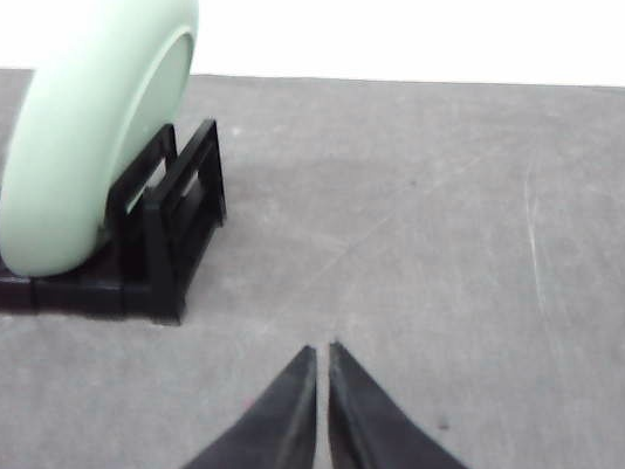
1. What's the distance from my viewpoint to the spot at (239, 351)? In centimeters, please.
It's roughly 29 cm from the lens.
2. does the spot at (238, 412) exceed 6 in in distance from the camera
Yep
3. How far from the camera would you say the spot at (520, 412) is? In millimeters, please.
254 mm from the camera.
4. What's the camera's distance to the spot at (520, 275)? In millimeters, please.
Its depth is about 344 mm.
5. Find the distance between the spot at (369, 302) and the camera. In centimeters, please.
I'd say 32 cm.
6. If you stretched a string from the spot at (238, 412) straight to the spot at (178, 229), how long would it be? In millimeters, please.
About 109 mm.
